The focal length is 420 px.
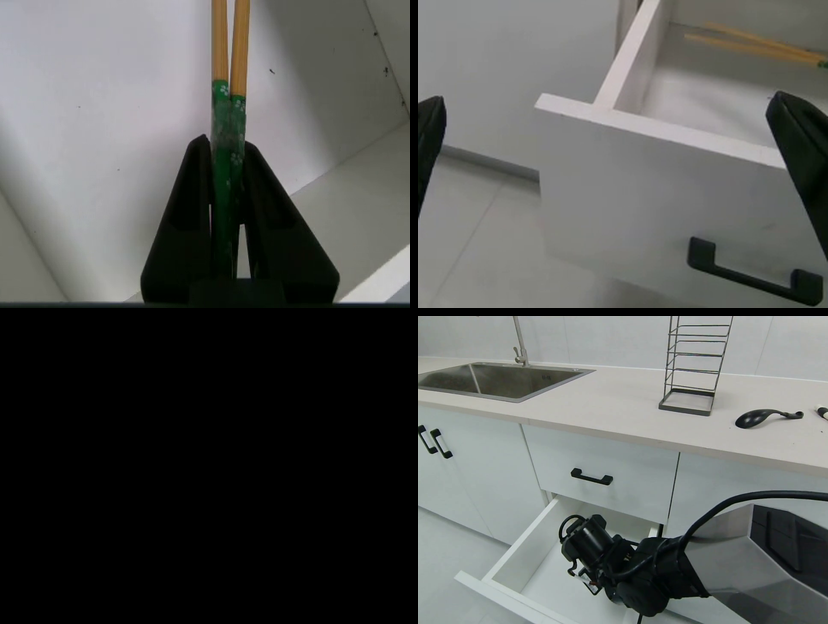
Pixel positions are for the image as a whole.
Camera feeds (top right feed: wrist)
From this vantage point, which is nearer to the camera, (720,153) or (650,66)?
(720,153)

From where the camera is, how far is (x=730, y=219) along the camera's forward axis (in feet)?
1.089

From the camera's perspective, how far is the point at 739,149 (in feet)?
0.959

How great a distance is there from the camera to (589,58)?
577 millimetres

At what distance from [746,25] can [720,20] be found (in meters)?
0.042

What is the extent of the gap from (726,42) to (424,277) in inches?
25.63

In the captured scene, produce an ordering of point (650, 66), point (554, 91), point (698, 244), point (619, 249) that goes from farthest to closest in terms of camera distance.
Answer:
point (554, 91), point (650, 66), point (619, 249), point (698, 244)

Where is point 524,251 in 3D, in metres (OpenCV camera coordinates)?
(-0.183, 0.182, 0.772)

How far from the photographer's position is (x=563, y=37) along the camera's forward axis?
0.564 m

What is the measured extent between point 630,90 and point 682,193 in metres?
0.162

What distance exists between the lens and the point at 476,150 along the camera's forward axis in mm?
774

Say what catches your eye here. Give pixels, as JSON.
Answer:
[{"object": "chopsticks", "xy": [795, 56]}]

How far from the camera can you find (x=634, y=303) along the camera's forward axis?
0.731m

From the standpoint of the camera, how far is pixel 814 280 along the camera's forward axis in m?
0.348

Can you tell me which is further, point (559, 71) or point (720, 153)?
point (559, 71)

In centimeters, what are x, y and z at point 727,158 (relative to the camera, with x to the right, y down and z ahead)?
(7.0, 0.3, 29.1)

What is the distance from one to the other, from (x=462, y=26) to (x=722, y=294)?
0.491 m

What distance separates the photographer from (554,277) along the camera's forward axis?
0.747 metres
